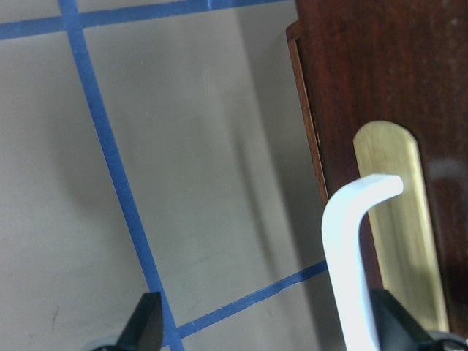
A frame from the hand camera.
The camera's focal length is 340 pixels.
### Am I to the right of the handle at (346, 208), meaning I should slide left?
No

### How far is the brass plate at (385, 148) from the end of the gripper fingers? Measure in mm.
88mm

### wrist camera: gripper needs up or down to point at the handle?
Up

